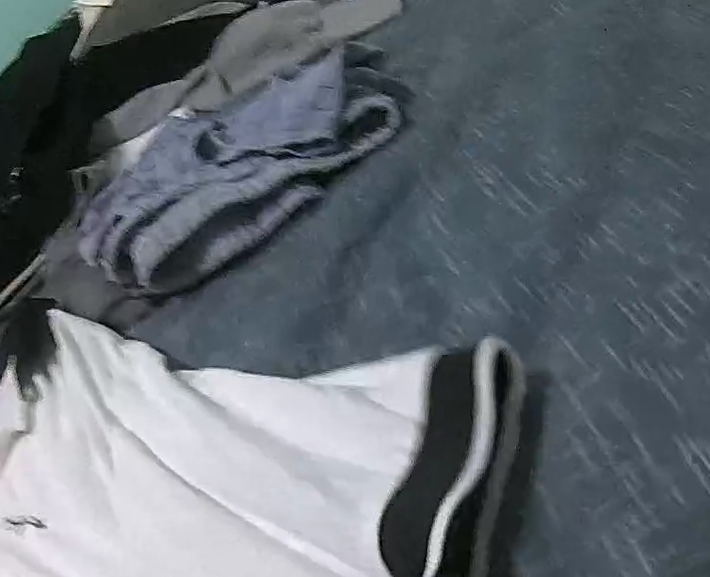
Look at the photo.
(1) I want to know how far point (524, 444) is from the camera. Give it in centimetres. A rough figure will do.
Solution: Estimated at 15 cm.
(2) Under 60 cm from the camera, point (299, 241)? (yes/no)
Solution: Yes.
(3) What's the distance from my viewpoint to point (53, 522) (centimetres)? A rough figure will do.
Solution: 22 cm, roughly.
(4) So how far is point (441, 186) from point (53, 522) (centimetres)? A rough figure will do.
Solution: Around 23 cm, point to point.
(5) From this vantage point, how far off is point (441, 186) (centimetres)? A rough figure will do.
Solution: Around 25 cm.
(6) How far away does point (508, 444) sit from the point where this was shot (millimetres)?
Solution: 139 mm.
